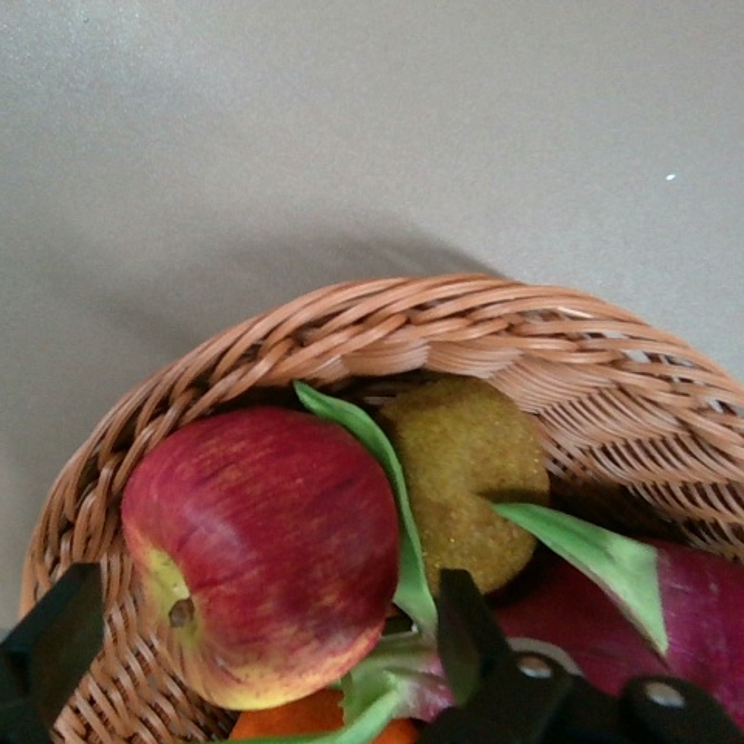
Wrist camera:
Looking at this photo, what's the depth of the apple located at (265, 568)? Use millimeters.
Roughly 129 millimeters
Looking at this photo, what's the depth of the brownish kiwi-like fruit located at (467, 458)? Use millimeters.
Roughly 170 millimeters
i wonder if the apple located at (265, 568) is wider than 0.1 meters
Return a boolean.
False
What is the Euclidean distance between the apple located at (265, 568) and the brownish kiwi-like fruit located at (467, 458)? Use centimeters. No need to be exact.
Roughly 7 centimeters
